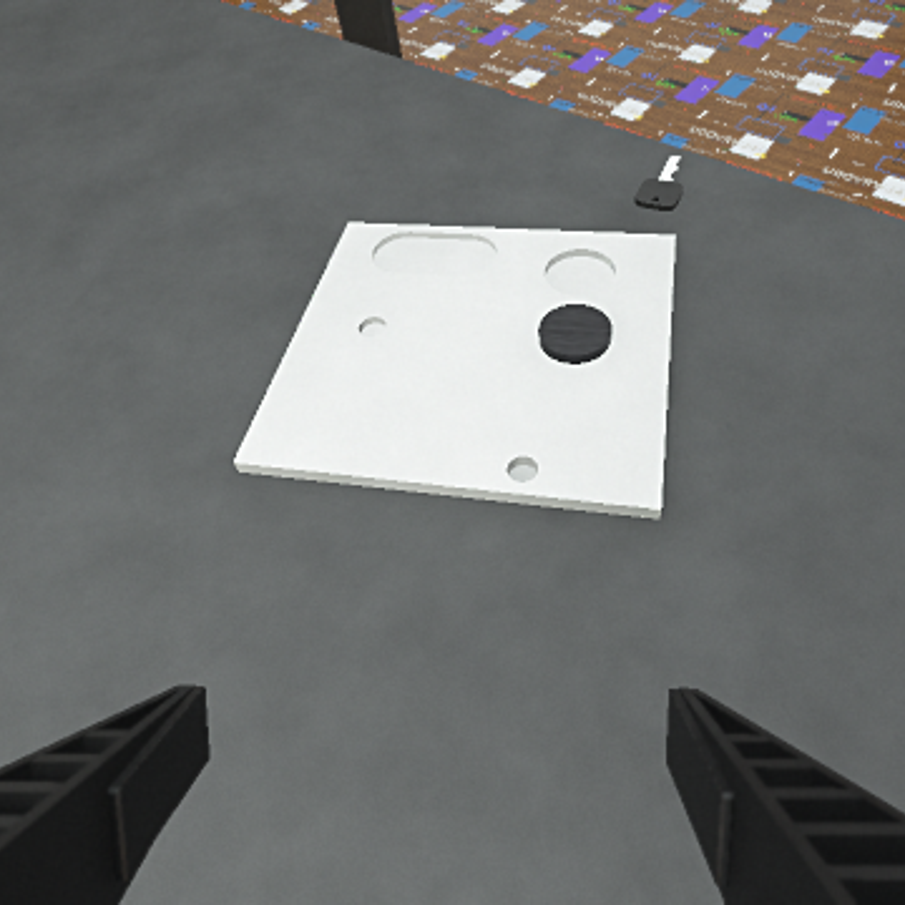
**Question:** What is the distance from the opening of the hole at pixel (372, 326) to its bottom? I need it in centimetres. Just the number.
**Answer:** 0.5

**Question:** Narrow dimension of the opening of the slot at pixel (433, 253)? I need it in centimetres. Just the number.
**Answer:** 3.7

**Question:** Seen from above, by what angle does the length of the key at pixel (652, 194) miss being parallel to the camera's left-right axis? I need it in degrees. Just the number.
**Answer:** 64

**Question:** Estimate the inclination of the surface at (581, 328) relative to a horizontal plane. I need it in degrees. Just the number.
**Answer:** 0

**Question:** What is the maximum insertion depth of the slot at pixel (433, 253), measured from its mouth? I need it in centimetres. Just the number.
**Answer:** 0.4

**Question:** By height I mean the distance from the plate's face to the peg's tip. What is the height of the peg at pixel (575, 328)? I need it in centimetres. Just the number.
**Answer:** 0.6

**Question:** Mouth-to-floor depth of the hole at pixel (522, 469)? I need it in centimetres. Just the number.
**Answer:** 0.7

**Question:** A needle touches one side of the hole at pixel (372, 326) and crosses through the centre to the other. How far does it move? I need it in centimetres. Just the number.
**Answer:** 1.5

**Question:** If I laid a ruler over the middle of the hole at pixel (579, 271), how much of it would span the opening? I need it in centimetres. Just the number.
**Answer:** 3.9

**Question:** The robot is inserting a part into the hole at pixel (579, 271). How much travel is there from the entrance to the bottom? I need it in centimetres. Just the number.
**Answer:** 0.5

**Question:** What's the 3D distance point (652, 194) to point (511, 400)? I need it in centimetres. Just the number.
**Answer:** 18.6

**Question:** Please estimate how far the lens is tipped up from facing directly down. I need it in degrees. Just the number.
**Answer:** 37

